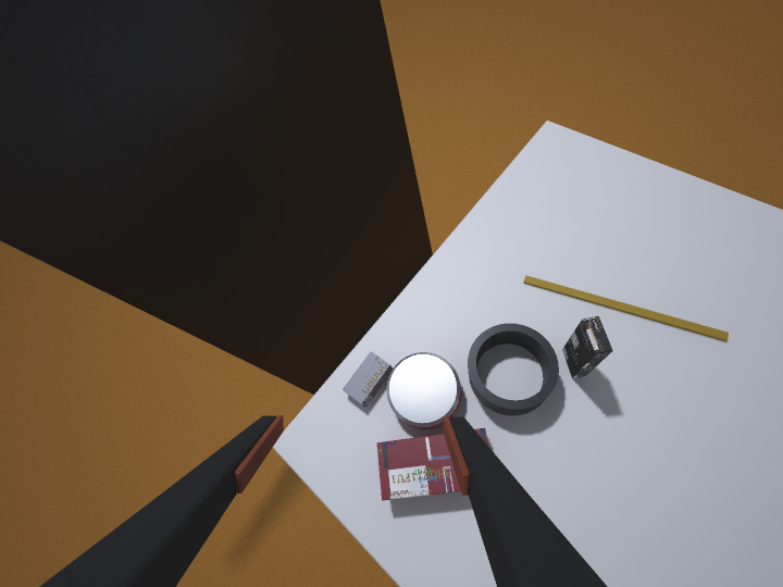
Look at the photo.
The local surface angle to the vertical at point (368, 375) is 90°.
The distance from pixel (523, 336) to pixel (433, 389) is 0.118m.
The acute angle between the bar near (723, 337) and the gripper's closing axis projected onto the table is 24°.
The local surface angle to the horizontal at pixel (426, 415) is 0°.
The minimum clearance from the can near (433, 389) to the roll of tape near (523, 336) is 0.011m.
